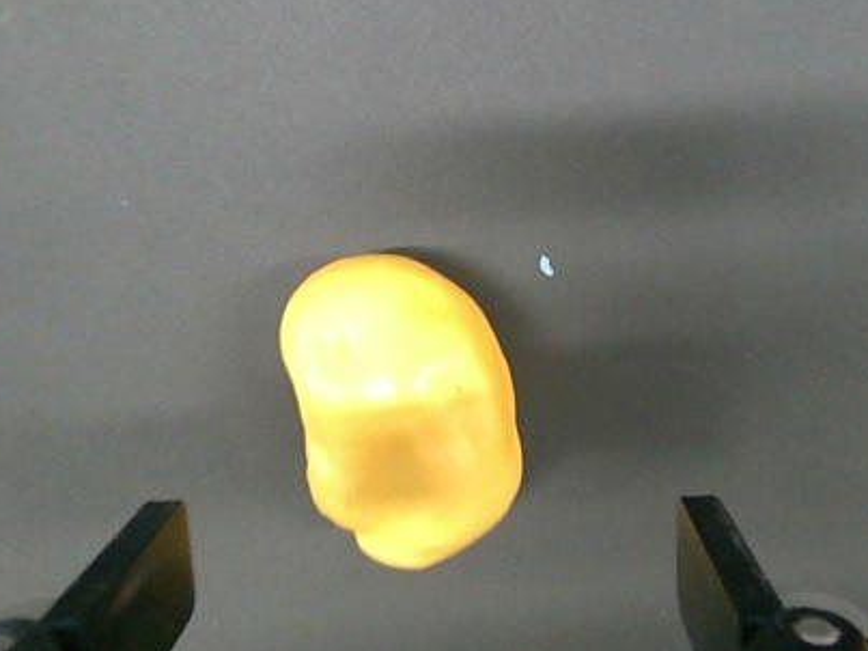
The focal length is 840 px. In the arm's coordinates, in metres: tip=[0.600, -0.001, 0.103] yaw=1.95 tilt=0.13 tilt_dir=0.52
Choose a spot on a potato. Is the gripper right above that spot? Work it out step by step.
Potato: pixel (401, 402)
Going straight down, the gripper lands at: (446, 423)
Gap right in the picture ≈ -0.011 m
Gap up in the picture ≈ 0.007 m
Picture right, in the arm's axes = (cos(yaw), sin(yaw)) = (cos(1.95), sin(1.95)) = (-0.370, 0.929)
Picture up, in the arm's axes = (-sin(yaw), cos(yaw)) = (-0.929, -0.370)
Move = gap right × picture right + gap up × picture up = -0.011 × (-0.370, 0.929) + 0.007 × (-0.929, -0.370) = (-0.002, -0.013) m
Target = tip + move = (0.600, -0.001) + (-0.002, -0.013) = (0.598, -0.014) m
Distance to move = √((-0.002)² + (-0.013)²) = 0.013 m
Lined up (within 0.02 m)? 0.013 < 0.02, so yes
